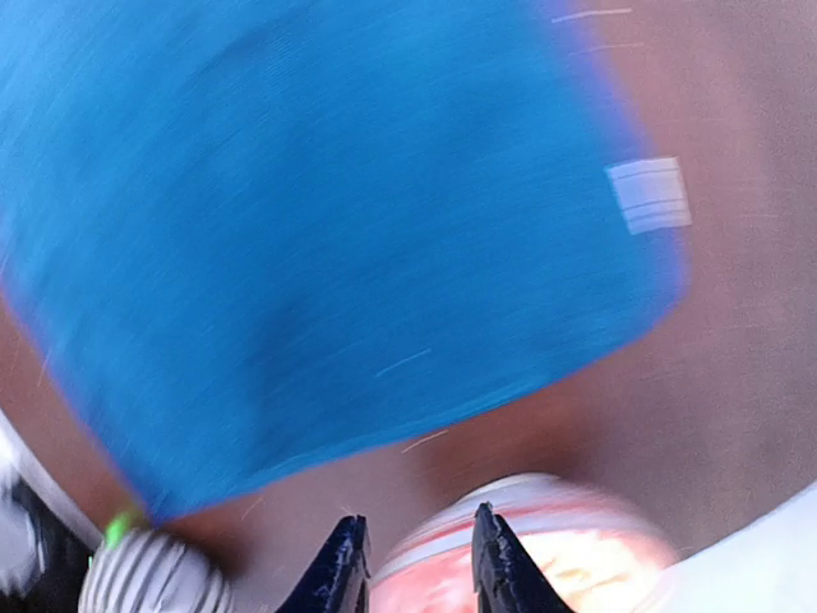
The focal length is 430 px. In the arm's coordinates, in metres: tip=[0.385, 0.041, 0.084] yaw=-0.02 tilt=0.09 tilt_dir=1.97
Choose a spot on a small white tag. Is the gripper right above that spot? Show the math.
Small white tag: at (647, 185)
Where the gripper would land: (427, 385)
Gap right in the picture ≈ 0.077 m
Gap up in the picture ≈ 0.076 m
Picture right, in the arm's axes = (cos(yaw), sin(yaw)) = (cos(-0.02), sin(-0.02)) = (1.000, -0.020)
Picture up, in the arm's axes = (-sin(yaw), cos(yaw)) = (0.020, 1.000)
Move = gap right · picture right + gap up · picture up = 0.077 · (1.000, -0.020) + 0.076 · (0.020, 1.000) = (0.079, 0.074) m
Target = tip + move = (0.385, 0.041) + (0.079, 0.074) = (0.464, 0.115) m
Length of the move = √(0.079² + 0.074²) = 0.108 m
Lined up (within 0.02 m)? 0.108 ≥ 0.02, so no
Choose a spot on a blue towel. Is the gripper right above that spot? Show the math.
Blue towel: at (310, 233)
Where the gripper would land: (427, 385)
Gap right in the picture ≈ -0.038 m
Gap up in the picture ≈ 0.058 m
Picture right, in the arm's axes = (cos(yaw), sin(yaw)) = (cos(-0.02), sin(-0.02)) = (1.000, -0.020)
Picture up, in the arm's axes = (-sin(yaw), cos(yaw)) = (0.020, 1.000)
Move = gap right · picture right + gap up · picture up = -0.038 · (1.000, -0.020) + 0.058 · (0.020, 1.000) = (-0.037, 0.059) m
Target = tip + move = (0.385, 0.041) + (-0.037, 0.059) = (0.348, 0.100) m
Length of the move = √((-0.037)² + 0.059²) = 0.070 m
Lined up (within 0.02 m)? 0.070 ≥ 0.02, so no
